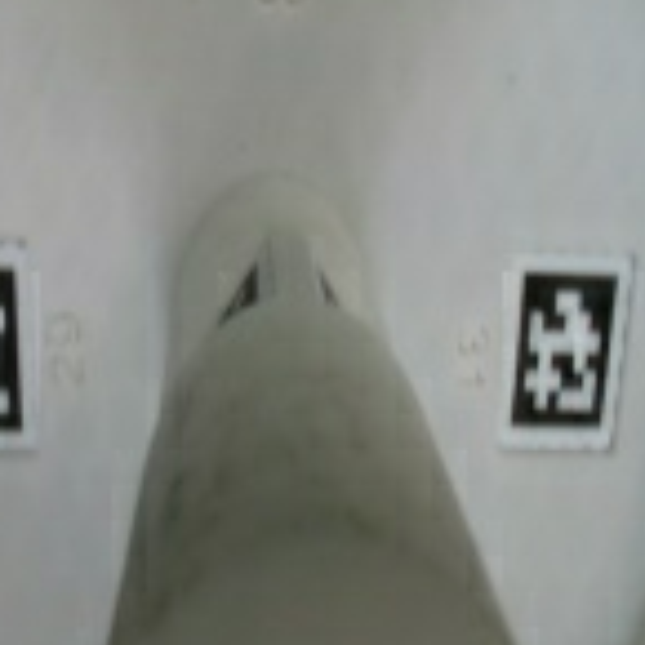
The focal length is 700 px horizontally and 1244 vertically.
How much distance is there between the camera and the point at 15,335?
14.1 cm

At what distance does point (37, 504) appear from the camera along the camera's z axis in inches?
5.81

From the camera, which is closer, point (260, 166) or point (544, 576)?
point (260, 166)

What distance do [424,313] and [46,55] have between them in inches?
3.23

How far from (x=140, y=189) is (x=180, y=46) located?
1.8 cm

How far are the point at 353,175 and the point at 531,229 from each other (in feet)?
0.125

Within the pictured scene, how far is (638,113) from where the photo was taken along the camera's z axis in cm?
15.0

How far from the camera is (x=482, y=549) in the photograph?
163mm

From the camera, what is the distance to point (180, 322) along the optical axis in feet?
0.450

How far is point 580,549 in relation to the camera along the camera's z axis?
166mm

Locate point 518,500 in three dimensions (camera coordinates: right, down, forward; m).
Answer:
(0.044, 0.023, 0.162)

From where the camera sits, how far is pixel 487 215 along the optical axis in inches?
5.89

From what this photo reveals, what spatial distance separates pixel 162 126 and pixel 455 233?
6.1 centimetres

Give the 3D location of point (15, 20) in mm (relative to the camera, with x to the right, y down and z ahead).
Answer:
(-58, -32, 131)

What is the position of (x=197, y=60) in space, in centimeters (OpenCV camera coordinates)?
(-2.4, -2.9, 13.7)

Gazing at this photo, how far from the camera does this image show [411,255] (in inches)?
5.87

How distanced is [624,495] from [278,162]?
0.090 m

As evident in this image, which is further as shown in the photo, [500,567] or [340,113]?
[500,567]

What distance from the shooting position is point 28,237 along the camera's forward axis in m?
0.138

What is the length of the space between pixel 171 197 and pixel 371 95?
0.042 meters
